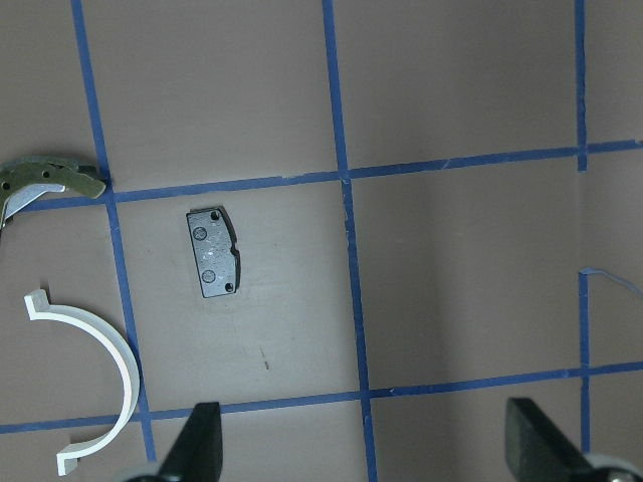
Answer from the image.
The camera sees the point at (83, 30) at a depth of 17.5 in.
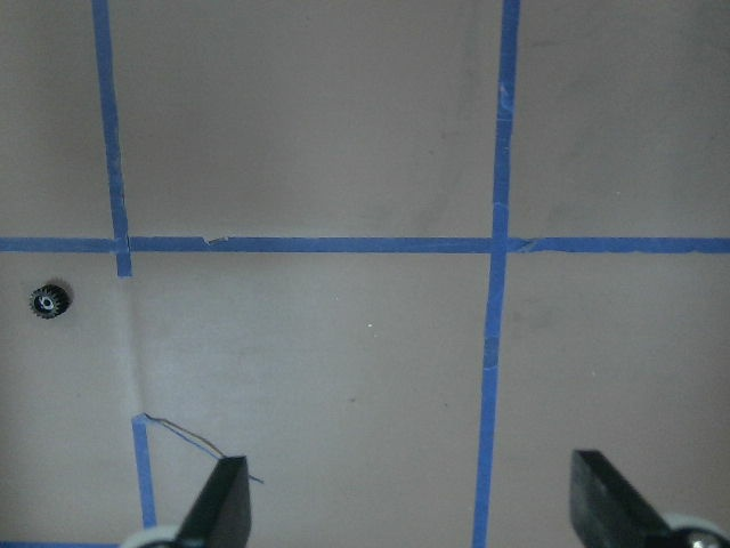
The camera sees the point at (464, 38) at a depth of 12.2 in.
